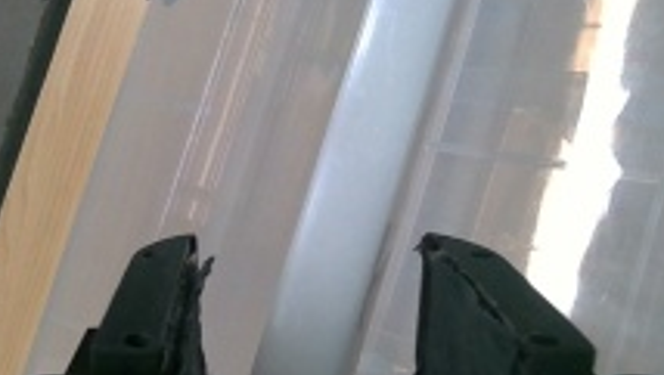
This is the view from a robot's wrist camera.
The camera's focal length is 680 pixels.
When the point at [29, 271] and the point at [426, 48] are compared by camera distance, the farther is the point at [29, 271].
The point at [119, 29] is farther from the camera than the point at [389, 97] by 0.36 meters.
From where the picture was taken, the point at [29, 206] is about 0.45 meters away.
In this image, the depth of the point at [600, 178] is roughly 0.30 meters.
